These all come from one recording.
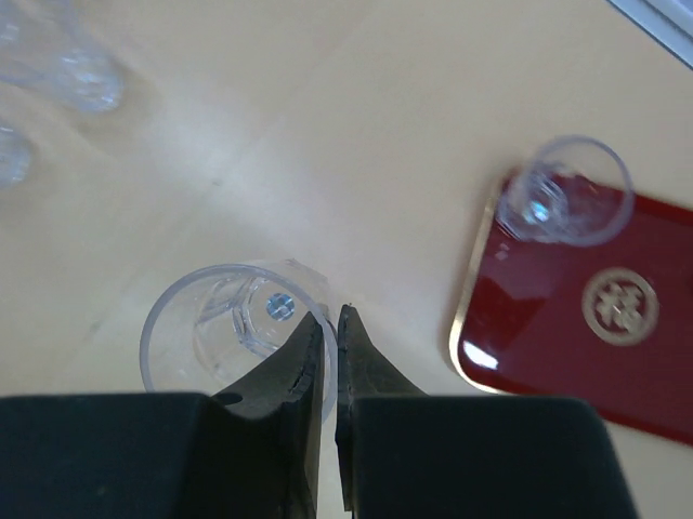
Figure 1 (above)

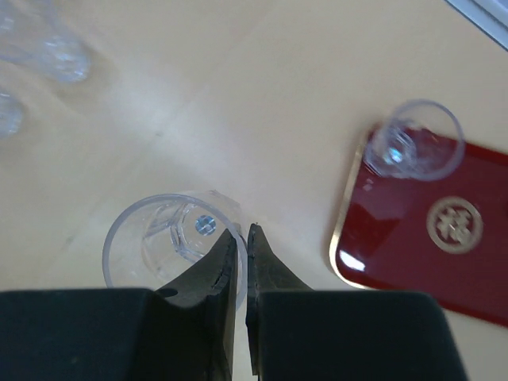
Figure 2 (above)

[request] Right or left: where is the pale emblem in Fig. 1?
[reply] Right
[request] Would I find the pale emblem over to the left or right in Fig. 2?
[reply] Right
